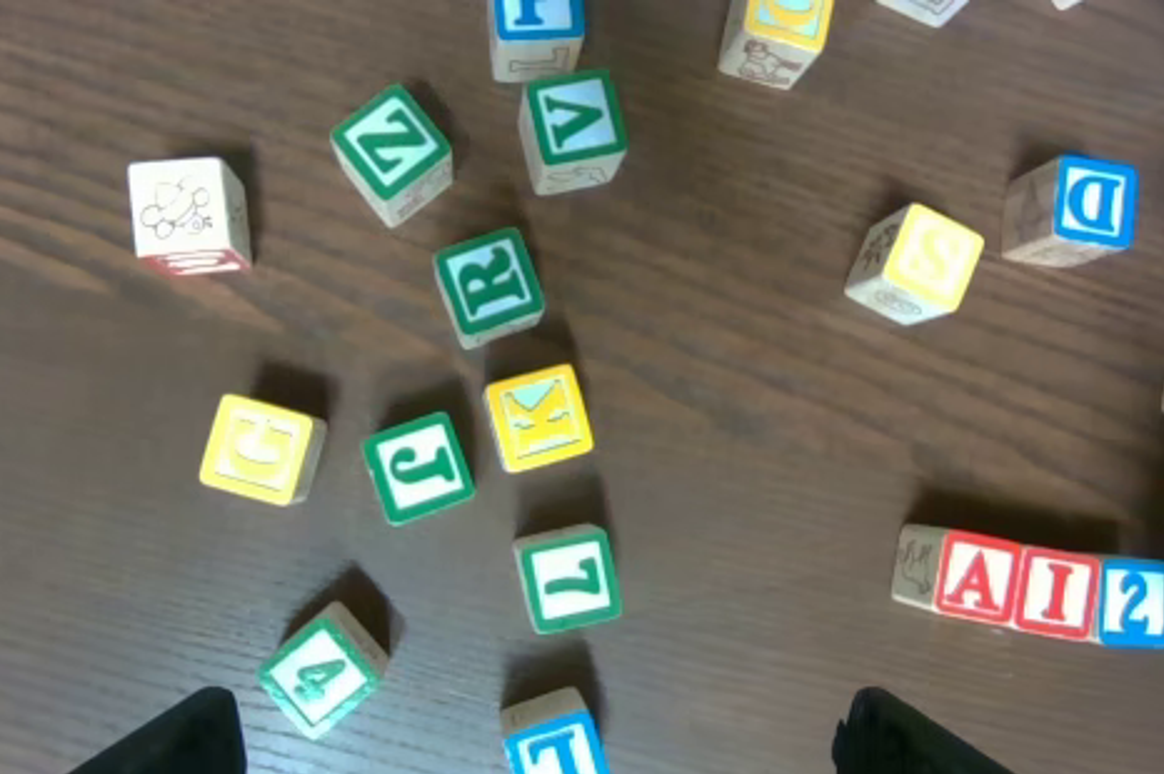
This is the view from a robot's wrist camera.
For the block near 393,151, the width is 3.3 cm.
The depth of the block near 393,151 is 26.6 cm.
